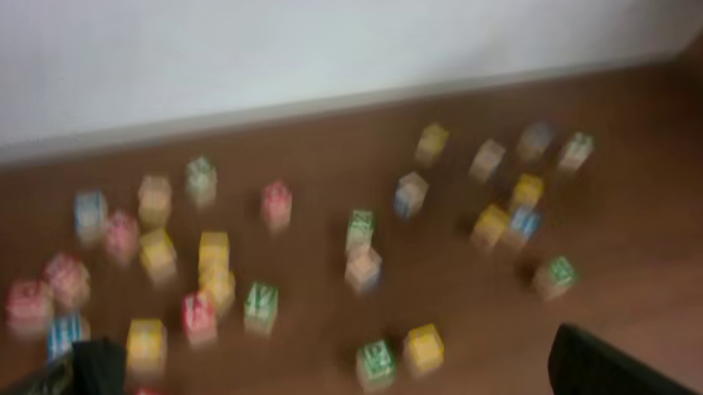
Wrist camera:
Query: Find: distance between gripper tips and the block at column 263, row 297. Reply in plain English.
Result: Around 38.7 cm to the block at column 263, row 297.
